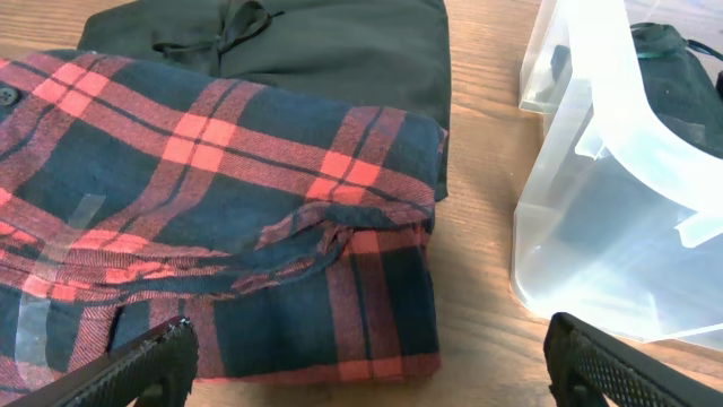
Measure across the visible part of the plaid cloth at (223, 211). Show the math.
Actual size ~ 15.4 cm
Edge pixels: (223, 79), (223, 379)
Apparent size = 379 - 79 = 300 px
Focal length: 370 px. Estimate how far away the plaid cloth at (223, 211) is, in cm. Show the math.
Distance from the camera = focal length * actual size / apparent size = 370 * 15.4 / 300 = 19.0 cm
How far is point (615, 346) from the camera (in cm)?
7.2
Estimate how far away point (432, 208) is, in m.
0.18
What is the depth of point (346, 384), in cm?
17.8
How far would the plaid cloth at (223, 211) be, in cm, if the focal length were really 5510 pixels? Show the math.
Distance from the camera = focal length * actual size / apparent size = 5510 * 15.4 / 300 = 282.8 cm
